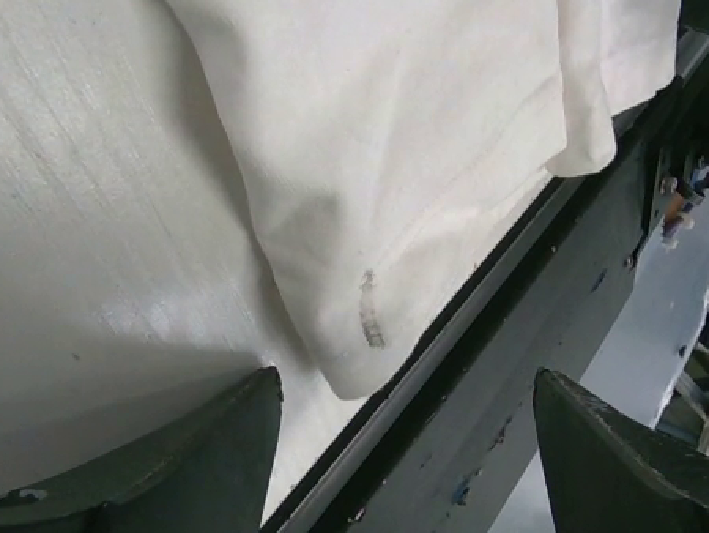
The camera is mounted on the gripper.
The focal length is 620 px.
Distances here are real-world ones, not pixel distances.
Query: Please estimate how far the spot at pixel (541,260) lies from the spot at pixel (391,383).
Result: 10.7 centimeters
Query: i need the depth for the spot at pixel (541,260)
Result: 27.6 centimeters
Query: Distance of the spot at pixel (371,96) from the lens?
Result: 13.4 centimeters
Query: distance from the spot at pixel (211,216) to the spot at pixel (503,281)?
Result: 16.4 centimeters
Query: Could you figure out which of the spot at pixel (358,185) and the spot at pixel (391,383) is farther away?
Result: the spot at pixel (391,383)
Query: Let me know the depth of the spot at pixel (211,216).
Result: 12.5 centimeters
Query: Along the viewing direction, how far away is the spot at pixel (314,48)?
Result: 11.6 centimeters
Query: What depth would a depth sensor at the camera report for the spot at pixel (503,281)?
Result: 26.0 centimeters
